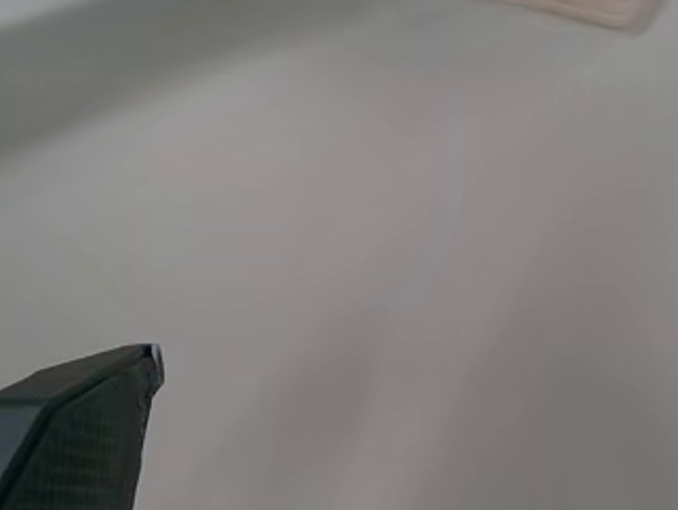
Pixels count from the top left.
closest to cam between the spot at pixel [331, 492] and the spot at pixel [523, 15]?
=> spot at pixel [331, 492]
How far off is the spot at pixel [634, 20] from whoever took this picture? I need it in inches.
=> 16
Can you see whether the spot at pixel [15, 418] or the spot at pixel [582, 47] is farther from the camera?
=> spot at pixel [582, 47]
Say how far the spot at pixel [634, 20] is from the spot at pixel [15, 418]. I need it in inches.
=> 15
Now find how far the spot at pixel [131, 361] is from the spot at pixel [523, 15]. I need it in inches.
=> 14
